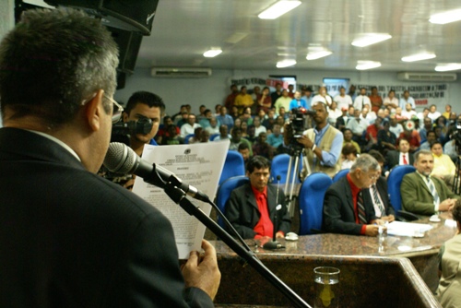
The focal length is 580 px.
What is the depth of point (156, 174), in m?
0.97
